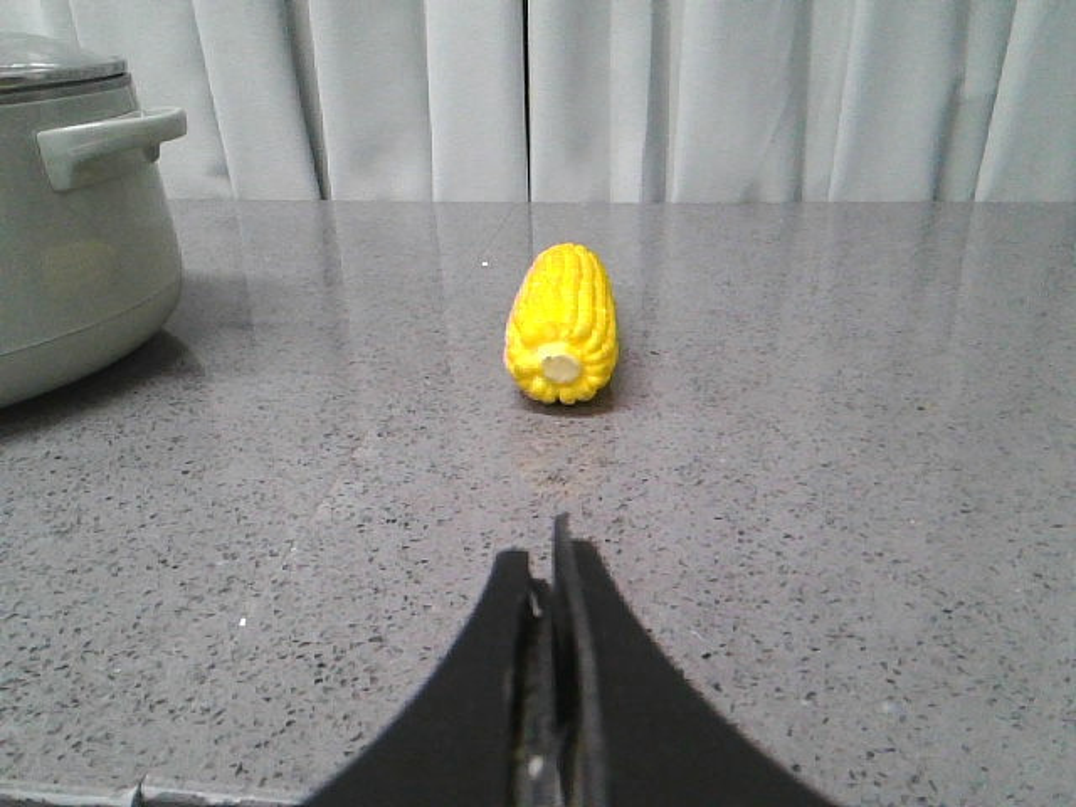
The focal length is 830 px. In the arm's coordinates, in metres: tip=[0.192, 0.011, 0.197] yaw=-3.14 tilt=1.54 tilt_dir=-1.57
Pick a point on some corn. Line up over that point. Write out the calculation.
Corn: at (562, 348)
Where the gripper would land: below the image
Error right in the image: about 0.005 m
Error up in the image: about 0.235 m
Image right, in the arm's axes = (cos(yaw), sin(yaw)) = (cos(-3.14), sin(-3.14)) = (-1.000, -0.002)
Image up, in the arm's axes = (-sin(yaw), cos(yaw)) = (0.002, -1.000)
Move = error right * image right + error up * image up = 0.005 * (-1.000, -0.002) + 0.235 * (0.002, -1.000) = (-0.005, -0.235) m
Goal = tip + move = (0.192, 0.011) + (-0.005, -0.235) = (0.187, -0.224) m
Distance to move = sqrt((-0.005)^2 + (-0.235)^2) = 0.235 m
Lined up to begin with (within 0.02 m)? 0.235 >= 0.02, so no
